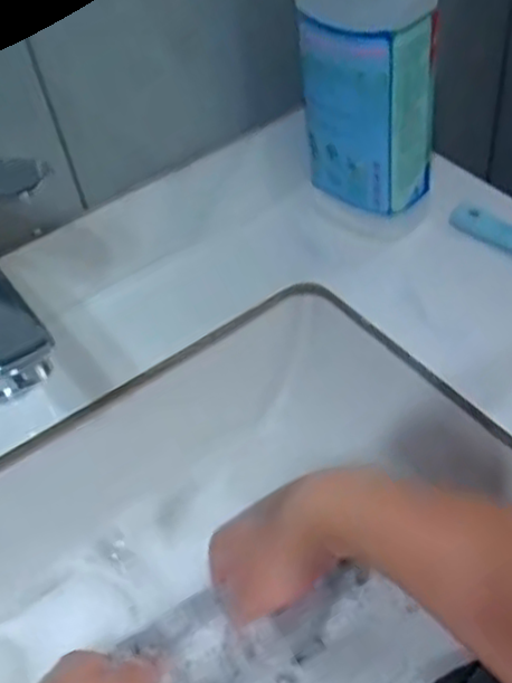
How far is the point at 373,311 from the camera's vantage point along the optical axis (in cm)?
56.6

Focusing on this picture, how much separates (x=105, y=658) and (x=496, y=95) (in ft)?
2.089

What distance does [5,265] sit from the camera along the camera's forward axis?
1.817 feet

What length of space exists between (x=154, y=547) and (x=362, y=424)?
7.07 inches

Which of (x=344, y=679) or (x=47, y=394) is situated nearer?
(x=344, y=679)

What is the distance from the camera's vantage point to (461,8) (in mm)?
743

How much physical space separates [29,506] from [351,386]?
253mm

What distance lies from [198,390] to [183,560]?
0.131 metres

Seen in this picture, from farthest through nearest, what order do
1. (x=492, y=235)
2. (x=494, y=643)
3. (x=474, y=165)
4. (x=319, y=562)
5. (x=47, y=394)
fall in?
(x=474, y=165)
(x=492, y=235)
(x=47, y=394)
(x=319, y=562)
(x=494, y=643)

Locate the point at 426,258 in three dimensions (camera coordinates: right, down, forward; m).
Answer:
(0.130, -0.062, 0.594)

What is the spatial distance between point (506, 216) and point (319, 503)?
310 millimetres

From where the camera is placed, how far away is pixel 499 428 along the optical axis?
475 mm

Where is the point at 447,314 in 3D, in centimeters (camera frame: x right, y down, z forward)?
(13.7, -1.9, 55.1)

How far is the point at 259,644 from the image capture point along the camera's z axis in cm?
45.3

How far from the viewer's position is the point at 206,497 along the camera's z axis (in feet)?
1.927

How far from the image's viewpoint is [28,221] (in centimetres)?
54.8

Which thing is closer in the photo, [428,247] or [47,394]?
[47,394]

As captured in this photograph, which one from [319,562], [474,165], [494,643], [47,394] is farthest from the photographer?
[474,165]

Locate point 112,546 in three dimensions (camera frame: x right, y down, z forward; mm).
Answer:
(-106, 151, 569)

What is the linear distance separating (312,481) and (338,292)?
8.15 inches

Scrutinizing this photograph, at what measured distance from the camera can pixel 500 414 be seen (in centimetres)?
47.6

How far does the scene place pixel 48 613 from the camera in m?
0.548

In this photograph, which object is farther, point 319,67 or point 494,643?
point 319,67
